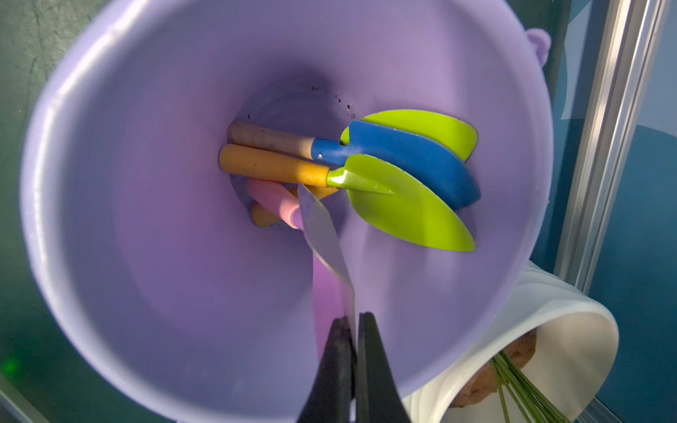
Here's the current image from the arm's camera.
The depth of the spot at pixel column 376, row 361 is 7.0 cm.
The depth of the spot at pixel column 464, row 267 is 17.3 cm.
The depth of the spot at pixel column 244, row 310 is 15.9 cm.
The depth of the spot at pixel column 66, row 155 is 6.6 cm.
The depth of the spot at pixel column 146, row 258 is 10.6 cm.
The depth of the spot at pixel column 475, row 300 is 16.1 cm.
